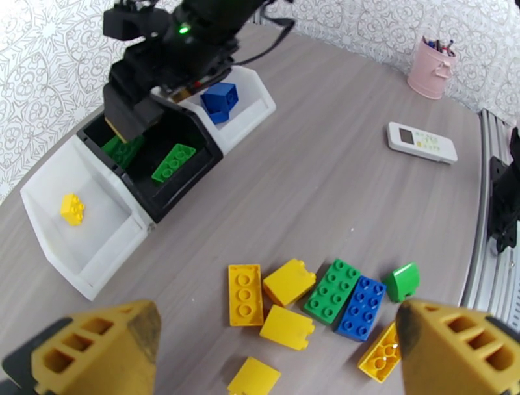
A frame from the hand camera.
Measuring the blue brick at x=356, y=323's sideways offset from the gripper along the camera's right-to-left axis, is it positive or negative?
Negative
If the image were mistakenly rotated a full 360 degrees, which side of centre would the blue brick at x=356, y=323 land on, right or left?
Right
